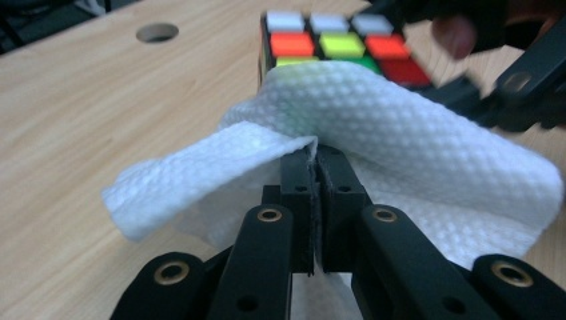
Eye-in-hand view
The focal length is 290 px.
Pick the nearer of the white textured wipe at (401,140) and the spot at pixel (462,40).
the white textured wipe at (401,140)
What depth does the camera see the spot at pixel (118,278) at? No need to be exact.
~172 mm
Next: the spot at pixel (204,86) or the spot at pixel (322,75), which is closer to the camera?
the spot at pixel (322,75)
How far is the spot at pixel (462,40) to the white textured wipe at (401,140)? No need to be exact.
~76 mm
